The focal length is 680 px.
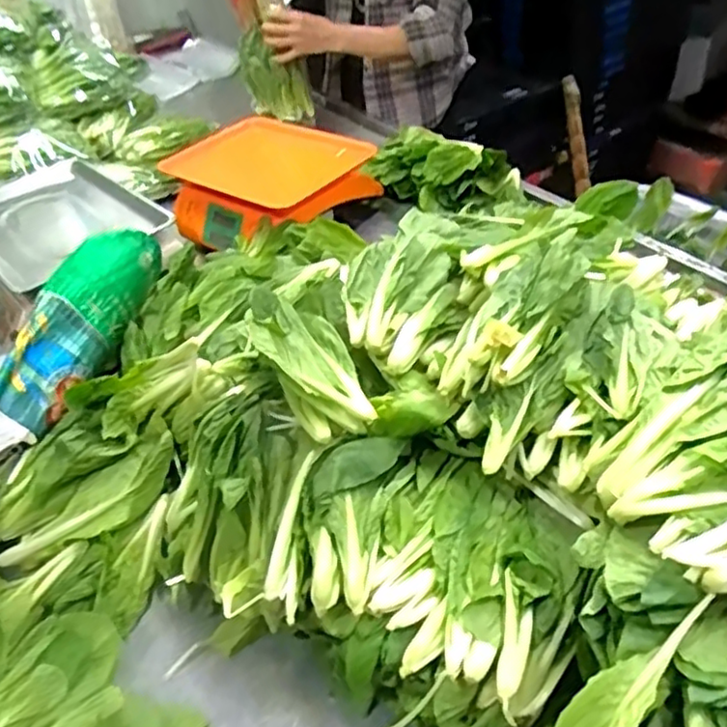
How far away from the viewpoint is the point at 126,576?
634 millimetres

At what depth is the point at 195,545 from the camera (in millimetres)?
575

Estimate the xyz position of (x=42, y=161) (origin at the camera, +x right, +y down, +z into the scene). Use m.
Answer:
(-0.529, -0.333, 1.108)

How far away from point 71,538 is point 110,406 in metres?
0.132

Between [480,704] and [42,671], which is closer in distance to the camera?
[480,704]

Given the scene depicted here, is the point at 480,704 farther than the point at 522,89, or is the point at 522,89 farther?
the point at 522,89

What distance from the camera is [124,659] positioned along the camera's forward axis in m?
0.609

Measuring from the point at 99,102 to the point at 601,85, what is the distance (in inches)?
59.28

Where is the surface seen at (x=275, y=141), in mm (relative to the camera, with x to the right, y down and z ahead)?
(-150, -380, 1156)

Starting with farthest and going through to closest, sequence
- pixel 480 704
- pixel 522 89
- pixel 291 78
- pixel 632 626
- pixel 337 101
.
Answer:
pixel 522 89
pixel 337 101
pixel 291 78
pixel 480 704
pixel 632 626

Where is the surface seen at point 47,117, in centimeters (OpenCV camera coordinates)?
(-56.4, -44.0, 120.1)

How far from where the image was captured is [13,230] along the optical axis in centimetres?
113.2

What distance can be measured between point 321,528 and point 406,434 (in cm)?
10.3

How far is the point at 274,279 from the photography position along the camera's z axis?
2.707ft

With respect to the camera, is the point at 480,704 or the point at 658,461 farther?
the point at 480,704

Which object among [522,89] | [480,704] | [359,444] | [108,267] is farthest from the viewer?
[522,89]

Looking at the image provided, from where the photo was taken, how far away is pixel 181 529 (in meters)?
0.611

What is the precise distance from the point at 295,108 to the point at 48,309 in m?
0.847

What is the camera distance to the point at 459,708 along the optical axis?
466mm

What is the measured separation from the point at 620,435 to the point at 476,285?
0.180 metres

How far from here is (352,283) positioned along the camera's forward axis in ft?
2.029

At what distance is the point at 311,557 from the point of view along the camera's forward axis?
51.6 centimetres

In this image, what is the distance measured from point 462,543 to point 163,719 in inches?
11.16
